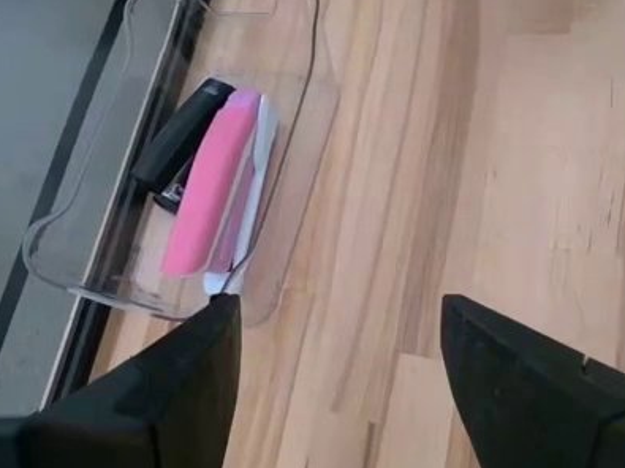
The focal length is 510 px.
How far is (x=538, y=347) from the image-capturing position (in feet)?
0.27

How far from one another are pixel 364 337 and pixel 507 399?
0.30 m

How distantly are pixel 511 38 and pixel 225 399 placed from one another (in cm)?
41.9

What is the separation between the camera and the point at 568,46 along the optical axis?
1.323 feet

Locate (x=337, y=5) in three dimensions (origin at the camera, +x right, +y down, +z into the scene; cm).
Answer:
(2.4, -21.5, 48.1)

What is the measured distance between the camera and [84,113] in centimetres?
172.2

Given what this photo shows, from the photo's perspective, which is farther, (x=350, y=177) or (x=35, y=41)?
(x=35, y=41)

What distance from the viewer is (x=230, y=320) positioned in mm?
93

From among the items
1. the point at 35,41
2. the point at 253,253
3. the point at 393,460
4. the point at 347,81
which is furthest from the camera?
the point at 35,41

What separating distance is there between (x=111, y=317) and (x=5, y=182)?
1.58 m

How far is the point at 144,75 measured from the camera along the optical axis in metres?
0.50

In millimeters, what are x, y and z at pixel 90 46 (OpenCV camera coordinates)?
(-801, -677, 1818)

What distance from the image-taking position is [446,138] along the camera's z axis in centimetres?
40.7

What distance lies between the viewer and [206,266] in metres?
0.36

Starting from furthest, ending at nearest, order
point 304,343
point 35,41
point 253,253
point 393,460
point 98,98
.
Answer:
point 35,41, point 98,98, point 253,253, point 304,343, point 393,460

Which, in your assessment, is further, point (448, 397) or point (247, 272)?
point (247, 272)

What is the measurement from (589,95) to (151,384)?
1.353 feet

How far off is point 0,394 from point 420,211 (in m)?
1.55

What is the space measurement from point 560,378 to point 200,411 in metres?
0.05

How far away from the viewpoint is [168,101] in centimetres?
48.7

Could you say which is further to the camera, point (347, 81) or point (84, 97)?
point (84, 97)

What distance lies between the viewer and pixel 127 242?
453 mm

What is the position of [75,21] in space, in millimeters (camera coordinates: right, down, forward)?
(-893, -800, 1888)
